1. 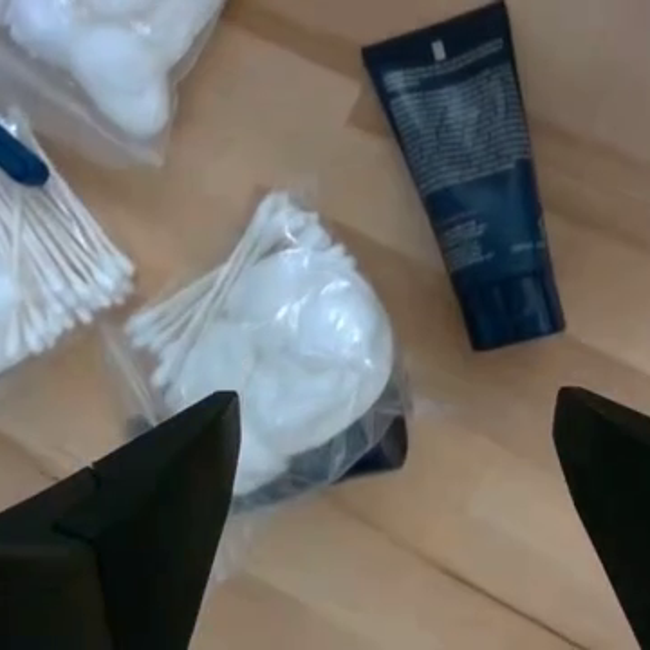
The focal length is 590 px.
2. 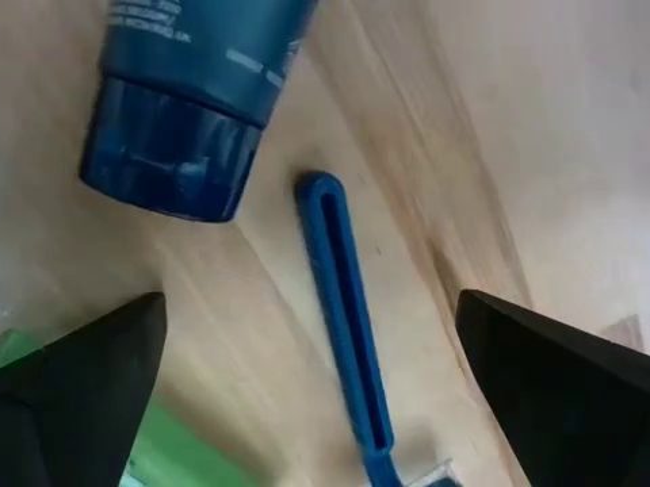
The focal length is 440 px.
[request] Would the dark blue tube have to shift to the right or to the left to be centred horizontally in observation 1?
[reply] left
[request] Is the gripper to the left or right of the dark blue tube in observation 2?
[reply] right
